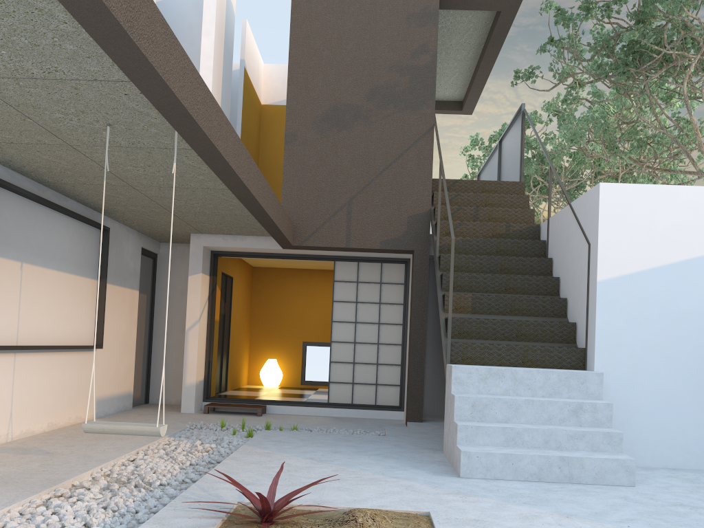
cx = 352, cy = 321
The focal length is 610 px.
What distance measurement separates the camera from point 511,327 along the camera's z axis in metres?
5.26

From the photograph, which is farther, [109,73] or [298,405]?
[298,405]

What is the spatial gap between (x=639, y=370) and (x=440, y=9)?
17.7 feet

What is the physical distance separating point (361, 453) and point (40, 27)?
350 centimetres

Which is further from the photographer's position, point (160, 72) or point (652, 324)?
point (652, 324)

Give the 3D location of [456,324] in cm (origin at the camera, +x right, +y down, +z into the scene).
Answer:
(91, 3, 528)

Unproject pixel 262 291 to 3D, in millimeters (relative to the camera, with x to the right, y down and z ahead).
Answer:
(-1562, -514, 10568)

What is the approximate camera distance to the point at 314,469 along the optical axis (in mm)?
4130

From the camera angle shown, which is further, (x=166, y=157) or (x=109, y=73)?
(x=166, y=157)

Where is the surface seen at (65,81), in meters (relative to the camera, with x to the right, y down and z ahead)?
(-1.45, -1.22, 3.08)

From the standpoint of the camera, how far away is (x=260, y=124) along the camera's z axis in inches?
419

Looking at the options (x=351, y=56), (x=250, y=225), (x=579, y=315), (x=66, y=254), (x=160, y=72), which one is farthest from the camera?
(x=351, y=56)

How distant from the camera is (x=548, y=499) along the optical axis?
3572 mm

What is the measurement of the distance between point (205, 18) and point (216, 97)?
0.93 metres

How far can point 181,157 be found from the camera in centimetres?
428

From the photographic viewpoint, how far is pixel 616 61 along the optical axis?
753 cm

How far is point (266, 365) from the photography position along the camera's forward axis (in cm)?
1020

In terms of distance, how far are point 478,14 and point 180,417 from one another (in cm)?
626

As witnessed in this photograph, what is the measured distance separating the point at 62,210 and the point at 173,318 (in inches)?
116

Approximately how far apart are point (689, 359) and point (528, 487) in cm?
196

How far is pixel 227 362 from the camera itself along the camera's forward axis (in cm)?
903

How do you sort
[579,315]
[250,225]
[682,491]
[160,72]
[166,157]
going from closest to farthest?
[160,72] < [682,491] < [166,157] < [579,315] < [250,225]

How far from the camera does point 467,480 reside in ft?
13.1
